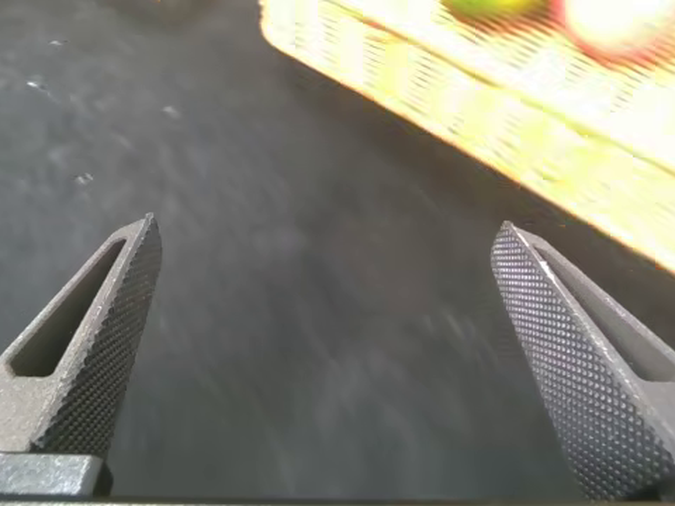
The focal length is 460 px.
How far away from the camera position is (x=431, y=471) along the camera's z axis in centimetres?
20.9

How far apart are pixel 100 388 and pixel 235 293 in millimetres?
165

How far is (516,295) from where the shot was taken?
120mm

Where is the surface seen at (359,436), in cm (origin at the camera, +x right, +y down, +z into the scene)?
(1.0, 8.7, 21.7)

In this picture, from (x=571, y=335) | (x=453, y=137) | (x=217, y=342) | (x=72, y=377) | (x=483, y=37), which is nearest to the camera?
(x=72, y=377)

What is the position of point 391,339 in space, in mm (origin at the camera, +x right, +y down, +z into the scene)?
(27, 44, 233)

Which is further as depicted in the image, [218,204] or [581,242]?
[218,204]

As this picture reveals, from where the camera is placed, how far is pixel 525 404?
0.218 metres

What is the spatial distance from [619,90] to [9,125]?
39.1 centimetres

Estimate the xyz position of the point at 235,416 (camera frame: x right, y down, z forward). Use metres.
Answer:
(-0.051, 0.082, 0.224)

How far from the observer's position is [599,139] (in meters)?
0.200

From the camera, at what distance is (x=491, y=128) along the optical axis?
239 mm

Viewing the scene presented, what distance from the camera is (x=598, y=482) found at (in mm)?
87

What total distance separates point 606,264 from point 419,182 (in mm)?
102

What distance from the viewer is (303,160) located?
0.277 metres

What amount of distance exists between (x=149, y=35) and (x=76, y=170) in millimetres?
117

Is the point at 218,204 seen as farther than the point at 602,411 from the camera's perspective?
Yes

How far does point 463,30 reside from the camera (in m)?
0.294

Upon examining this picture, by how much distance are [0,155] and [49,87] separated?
0.061 metres

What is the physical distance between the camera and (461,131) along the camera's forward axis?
0.257 metres

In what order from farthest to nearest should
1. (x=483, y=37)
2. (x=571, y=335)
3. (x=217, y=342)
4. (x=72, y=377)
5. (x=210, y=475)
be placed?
(x=483, y=37)
(x=217, y=342)
(x=210, y=475)
(x=571, y=335)
(x=72, y=377)

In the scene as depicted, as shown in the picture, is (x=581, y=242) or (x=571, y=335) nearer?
(x=571, y=335)

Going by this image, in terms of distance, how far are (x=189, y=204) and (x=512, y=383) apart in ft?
0.658
